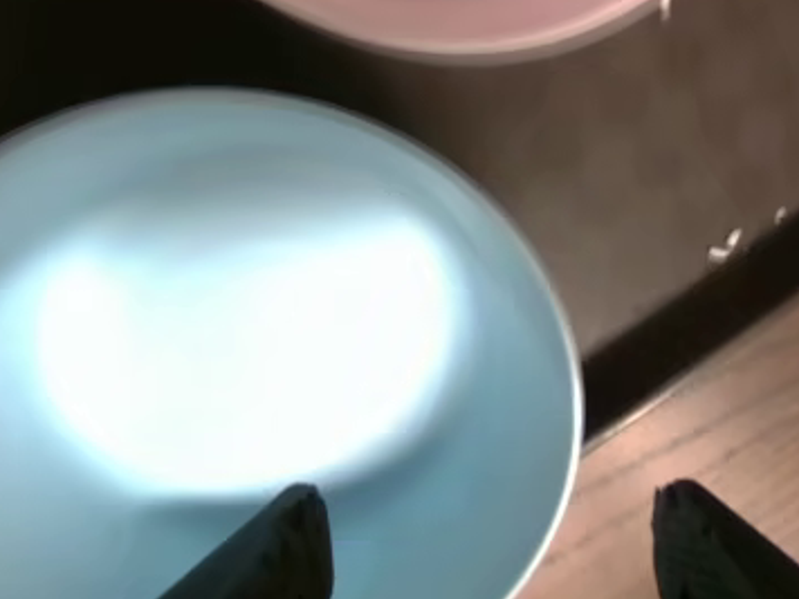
Along where the gripper points, the separation between its tips and the light blue bowl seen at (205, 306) is 2.2 inches.
For the TCP to aim directly at the light blue bowl, the required in-plane correction is 2.1 inches to the left and 0.0 inches up.
